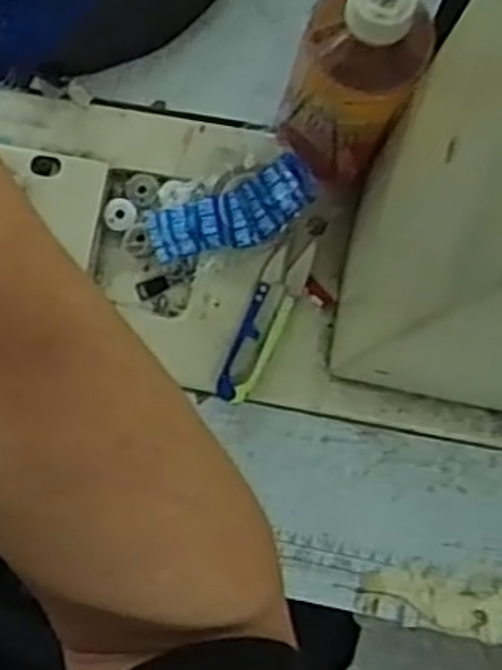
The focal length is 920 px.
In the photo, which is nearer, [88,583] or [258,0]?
[88,583]

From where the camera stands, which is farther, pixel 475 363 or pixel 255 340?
pixel 475 363

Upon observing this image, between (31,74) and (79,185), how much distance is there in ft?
0.286

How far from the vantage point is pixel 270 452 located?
58.4cm

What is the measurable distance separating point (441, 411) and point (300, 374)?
86mm

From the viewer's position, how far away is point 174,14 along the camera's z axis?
1.982 ft

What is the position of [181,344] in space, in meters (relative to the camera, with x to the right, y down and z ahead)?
(-0.045, 0.006, 0.587)

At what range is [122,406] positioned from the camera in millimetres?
275

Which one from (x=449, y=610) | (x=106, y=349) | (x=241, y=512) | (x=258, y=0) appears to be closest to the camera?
(x=106, y=349)

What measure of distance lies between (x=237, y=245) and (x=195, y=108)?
10.0 centimetres

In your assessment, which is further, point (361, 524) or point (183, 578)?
point (361, 524)

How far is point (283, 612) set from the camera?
0.340 m

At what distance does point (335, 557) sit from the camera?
56.7cm

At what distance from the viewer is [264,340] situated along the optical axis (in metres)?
0.582

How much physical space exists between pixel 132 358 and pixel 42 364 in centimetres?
3.9

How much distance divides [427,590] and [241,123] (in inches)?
12.04

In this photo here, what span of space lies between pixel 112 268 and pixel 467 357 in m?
0.280

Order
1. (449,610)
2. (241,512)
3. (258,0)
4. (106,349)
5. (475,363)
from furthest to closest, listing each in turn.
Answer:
1. (475,363)
2. (258,0)
3. (449,610)
4. (241,512)
5. (106,349)

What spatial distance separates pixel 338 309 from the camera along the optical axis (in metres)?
0.579

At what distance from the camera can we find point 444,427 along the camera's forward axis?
0.567 meters

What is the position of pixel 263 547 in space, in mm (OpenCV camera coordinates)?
(4, 76, 332)

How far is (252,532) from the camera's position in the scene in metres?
0.323

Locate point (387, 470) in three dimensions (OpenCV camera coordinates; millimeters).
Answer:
(82, 83, 576)
